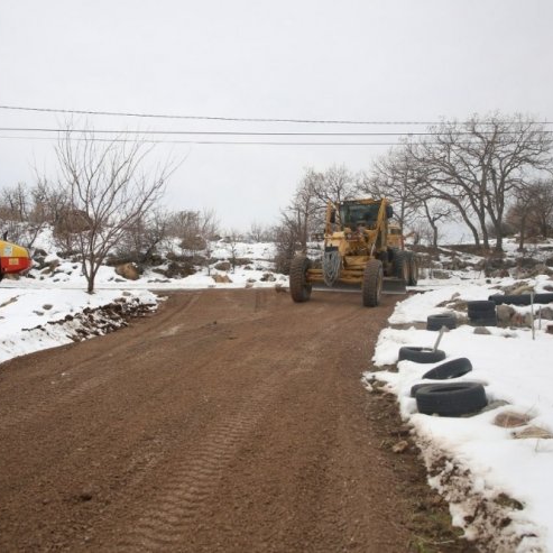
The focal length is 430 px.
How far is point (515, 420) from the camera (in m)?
3.383
